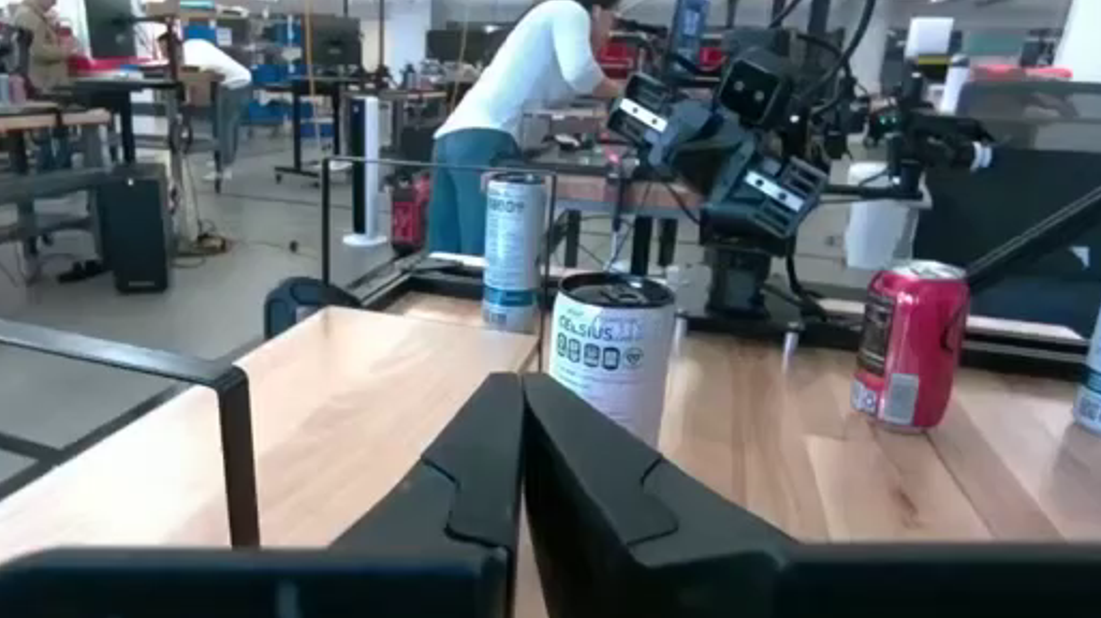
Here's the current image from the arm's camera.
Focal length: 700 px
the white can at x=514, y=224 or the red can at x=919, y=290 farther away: The white can
